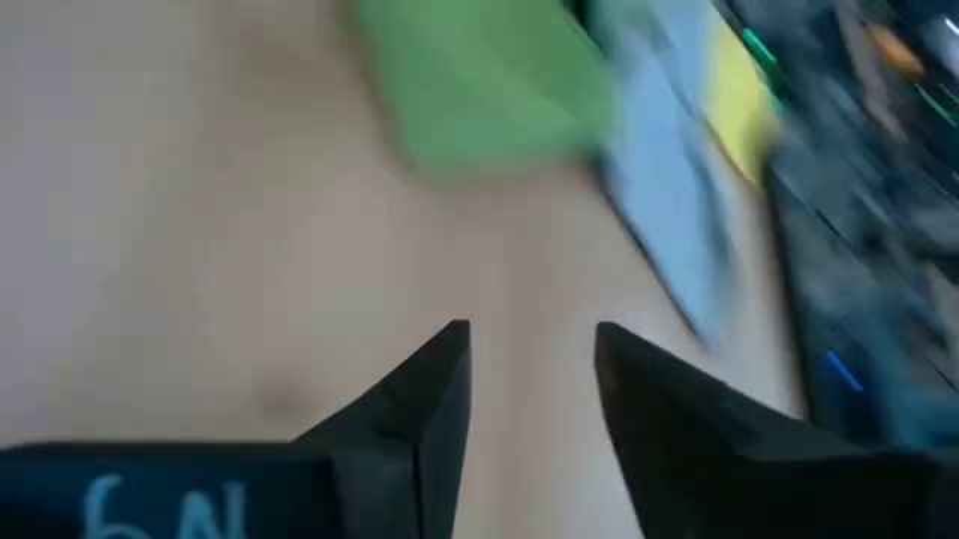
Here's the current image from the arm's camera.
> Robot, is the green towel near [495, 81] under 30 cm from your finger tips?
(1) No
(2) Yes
2
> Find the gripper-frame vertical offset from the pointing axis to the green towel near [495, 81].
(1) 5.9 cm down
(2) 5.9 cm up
2
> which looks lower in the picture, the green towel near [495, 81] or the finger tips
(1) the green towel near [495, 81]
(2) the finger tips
2
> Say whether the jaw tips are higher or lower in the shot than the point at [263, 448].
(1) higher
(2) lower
1
